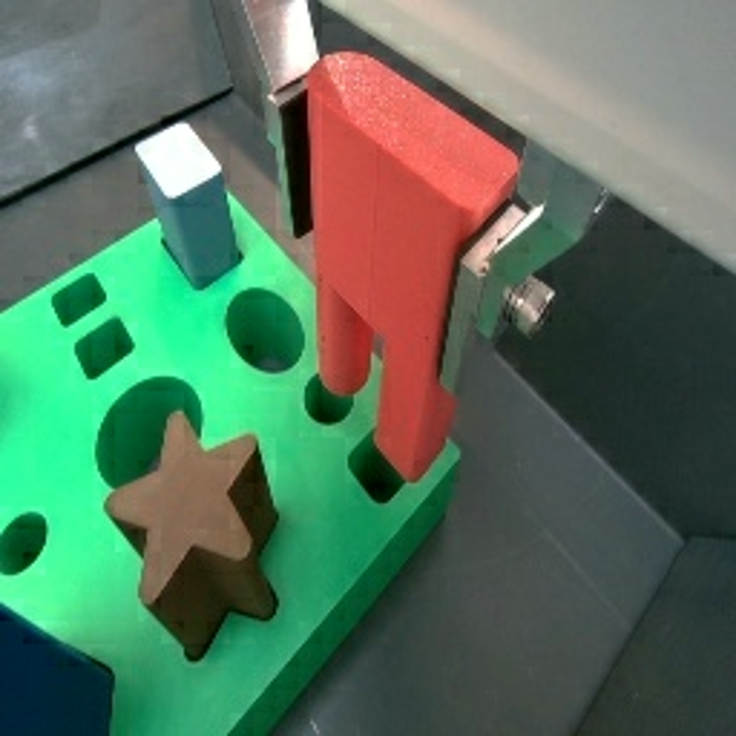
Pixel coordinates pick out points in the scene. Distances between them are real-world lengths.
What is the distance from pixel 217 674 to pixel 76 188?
0.371 m

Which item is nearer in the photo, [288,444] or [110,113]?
[288,444]

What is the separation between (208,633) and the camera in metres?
0.175

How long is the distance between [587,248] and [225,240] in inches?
8.13

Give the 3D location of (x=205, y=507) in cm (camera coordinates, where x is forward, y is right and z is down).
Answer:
(15.1, -5.2, 3.5)

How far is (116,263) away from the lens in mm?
282

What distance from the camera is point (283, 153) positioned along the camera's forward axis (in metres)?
0.144

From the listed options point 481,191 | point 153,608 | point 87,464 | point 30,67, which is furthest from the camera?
point 30,67

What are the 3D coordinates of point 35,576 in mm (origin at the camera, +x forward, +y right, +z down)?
(190, -139, 67)

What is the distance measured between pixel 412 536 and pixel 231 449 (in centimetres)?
10.4

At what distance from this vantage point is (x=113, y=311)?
26.2 cm

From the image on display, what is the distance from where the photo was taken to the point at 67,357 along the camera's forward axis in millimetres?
246

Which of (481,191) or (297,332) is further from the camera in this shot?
(297,332)

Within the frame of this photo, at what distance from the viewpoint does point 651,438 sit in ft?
0.811

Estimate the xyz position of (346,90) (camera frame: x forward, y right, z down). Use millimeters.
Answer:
(125, -4, -58)

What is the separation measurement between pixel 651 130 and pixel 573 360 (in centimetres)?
22.8

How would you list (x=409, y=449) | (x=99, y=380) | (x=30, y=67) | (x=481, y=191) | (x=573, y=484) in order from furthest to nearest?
(x=30, y=67) > (x=573, y=484) > (x=99, y=380) > (x=409, y=449) > (x=481, y=191)

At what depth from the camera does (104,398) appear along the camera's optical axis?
9.20 inches

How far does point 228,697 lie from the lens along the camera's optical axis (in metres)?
0.169

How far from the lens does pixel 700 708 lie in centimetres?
18.1

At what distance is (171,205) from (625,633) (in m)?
0.288

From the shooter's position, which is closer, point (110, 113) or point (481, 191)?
point (481, 191)

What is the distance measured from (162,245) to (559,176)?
0.868 feet
